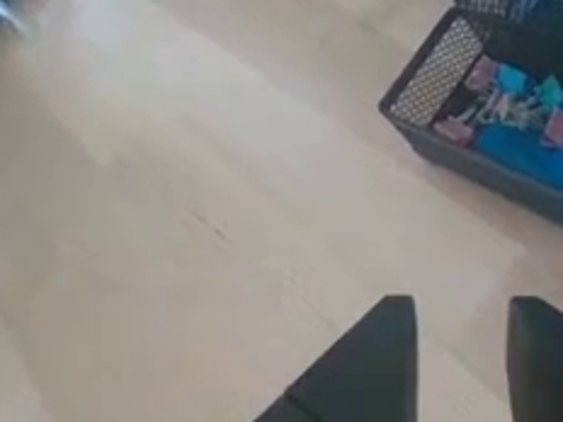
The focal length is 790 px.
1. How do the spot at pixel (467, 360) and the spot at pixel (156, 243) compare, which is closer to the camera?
the spot at pixel (467, 360)
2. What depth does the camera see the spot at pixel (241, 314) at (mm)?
341mm
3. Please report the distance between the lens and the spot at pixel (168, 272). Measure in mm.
380mm
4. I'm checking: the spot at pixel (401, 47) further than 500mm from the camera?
no
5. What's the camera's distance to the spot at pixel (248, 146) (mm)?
390mm
